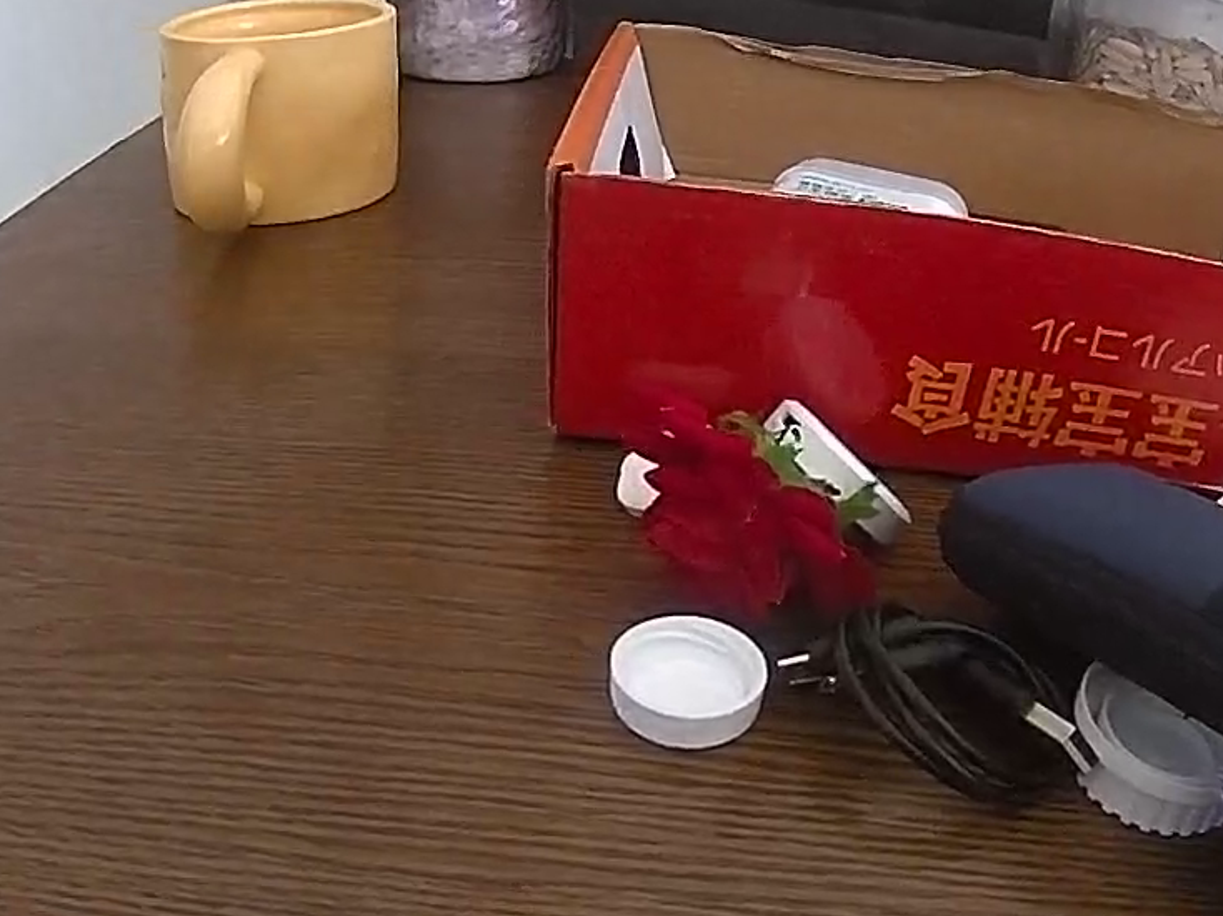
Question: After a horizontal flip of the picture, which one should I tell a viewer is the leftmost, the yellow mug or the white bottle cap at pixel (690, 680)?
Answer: the white bottle cap

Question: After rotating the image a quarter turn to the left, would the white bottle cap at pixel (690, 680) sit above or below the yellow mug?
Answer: above

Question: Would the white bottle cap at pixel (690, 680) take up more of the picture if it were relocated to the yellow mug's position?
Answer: no

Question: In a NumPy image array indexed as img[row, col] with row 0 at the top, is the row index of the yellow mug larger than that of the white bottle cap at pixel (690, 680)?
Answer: no

